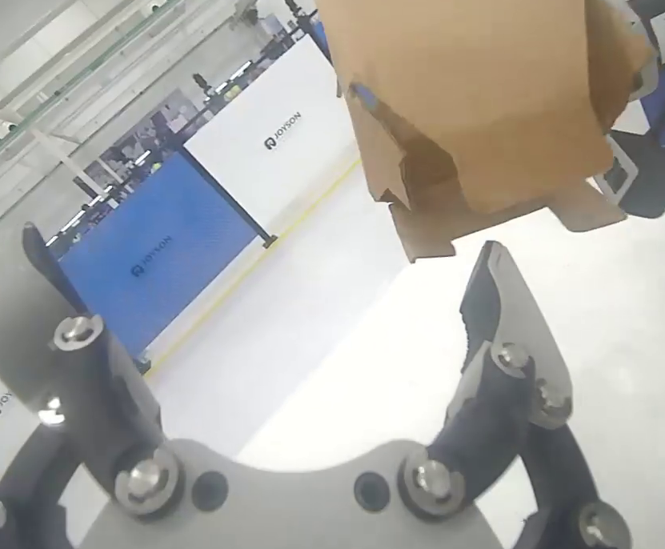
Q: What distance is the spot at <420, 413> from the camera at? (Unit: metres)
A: Approx. 0.51 m.
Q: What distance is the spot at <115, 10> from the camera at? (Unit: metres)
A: Approx. 4.47 m.
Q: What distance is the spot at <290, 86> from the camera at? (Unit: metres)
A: Approx. 3.02 m.
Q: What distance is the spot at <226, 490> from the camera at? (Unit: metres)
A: Approx. 0.06 m.
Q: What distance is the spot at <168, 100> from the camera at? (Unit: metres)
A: Approx. 4.92 m.
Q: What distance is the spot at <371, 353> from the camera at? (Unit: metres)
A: Approx. 0.64 m.
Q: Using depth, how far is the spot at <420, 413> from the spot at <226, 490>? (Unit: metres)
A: Approx. 0.49 m.
